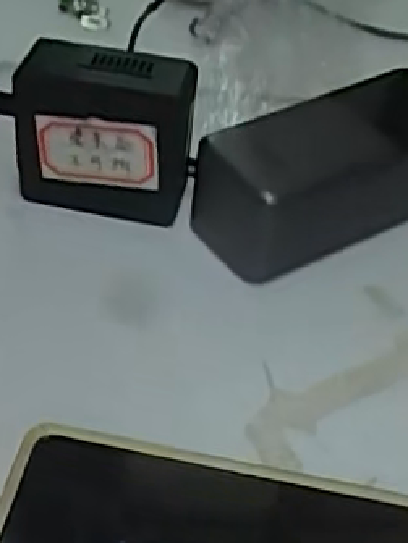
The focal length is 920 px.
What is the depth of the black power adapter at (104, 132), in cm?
43.2
